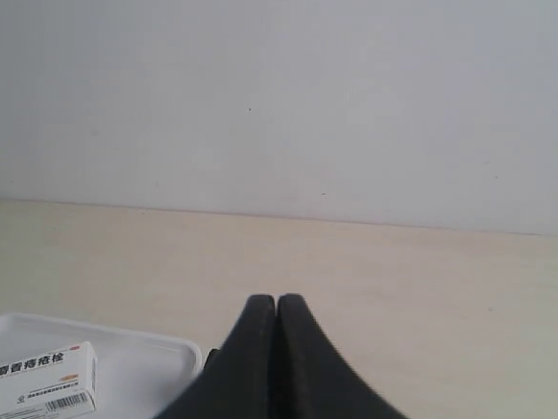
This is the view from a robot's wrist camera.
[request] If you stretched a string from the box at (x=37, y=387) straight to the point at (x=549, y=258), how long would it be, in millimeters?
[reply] around 544 mm
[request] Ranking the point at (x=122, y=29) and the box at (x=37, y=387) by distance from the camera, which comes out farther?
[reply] the point at (x=122, y=29)
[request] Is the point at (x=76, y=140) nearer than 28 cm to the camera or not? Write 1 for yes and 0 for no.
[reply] 0
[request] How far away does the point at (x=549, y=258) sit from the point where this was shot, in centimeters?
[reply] around 55 cm
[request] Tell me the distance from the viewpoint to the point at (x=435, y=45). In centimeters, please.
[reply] around 49 cm
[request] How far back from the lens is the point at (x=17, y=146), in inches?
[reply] around 28 in
